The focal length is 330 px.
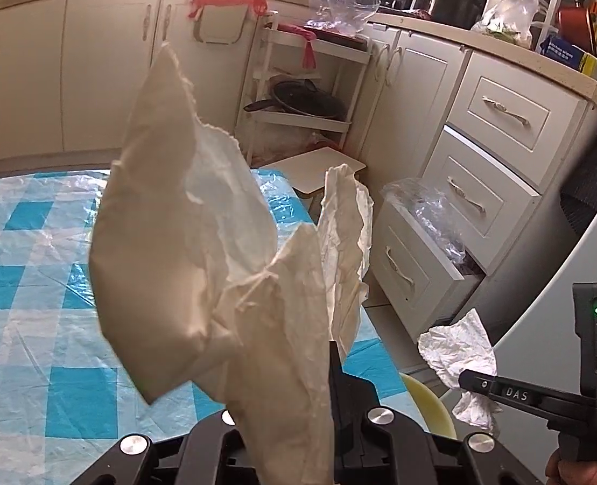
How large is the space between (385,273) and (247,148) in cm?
67.4

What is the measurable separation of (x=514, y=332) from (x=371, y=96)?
34.99 inches

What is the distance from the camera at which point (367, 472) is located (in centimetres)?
6.2

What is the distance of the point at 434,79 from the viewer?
767 millimetres

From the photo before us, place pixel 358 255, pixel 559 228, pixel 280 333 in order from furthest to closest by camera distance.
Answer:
pixel 559 228 → pixel 358 255 → pixel 280 333

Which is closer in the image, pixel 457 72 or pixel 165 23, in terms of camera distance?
pixel 457 72

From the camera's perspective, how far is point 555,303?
1.209 ft

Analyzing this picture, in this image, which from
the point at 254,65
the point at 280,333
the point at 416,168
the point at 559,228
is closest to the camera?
the point at 280,333

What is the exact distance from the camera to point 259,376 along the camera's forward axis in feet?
0.195

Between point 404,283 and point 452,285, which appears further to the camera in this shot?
point 404,283

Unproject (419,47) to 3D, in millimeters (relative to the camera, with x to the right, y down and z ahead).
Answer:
(348, -578, 804)

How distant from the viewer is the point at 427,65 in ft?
2.569

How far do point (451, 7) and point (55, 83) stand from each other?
146.7cm

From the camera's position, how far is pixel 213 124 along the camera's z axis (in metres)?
1.246

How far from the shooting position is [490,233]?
637mm

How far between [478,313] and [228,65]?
3.833ft

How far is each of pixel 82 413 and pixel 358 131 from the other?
1154mm

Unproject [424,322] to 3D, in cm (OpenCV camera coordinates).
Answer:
(29.0, 17.9, 70.9)

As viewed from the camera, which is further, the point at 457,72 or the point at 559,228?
the point at 457,72

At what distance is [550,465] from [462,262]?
1.898 ft

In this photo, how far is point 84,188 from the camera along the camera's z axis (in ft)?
1.158

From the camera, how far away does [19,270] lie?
0.769ft

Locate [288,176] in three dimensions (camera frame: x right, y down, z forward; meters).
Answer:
(-0.026, -0.176, 0.872)
